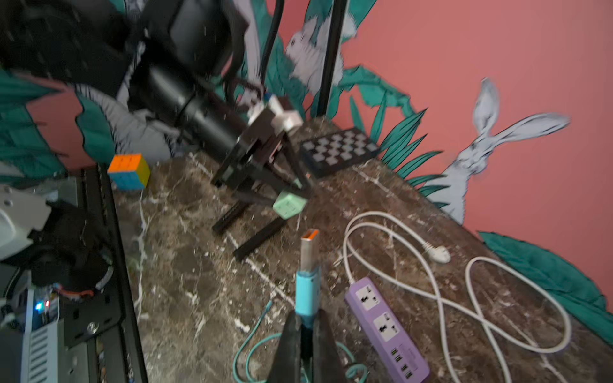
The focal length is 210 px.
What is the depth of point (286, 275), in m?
0.428
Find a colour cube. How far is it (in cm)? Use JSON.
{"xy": [130, 170], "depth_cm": 47.7}
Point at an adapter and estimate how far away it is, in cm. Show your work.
Position in the image: (288, 204)
Edges: (277, 197), (300, 212)
Size in pixels = sqrt((300 - 277)^2 + (212 - 197)^2) = 27 px
Real size: about 3.2 cm
Distance from the camera = focal length * real size / size in pixels = 210 * 3.2 / 27 = 24.9 cm
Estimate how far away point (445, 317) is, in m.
0.414
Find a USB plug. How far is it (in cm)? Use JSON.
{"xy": [308, 262], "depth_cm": 8.4}
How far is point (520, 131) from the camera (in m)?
0.449
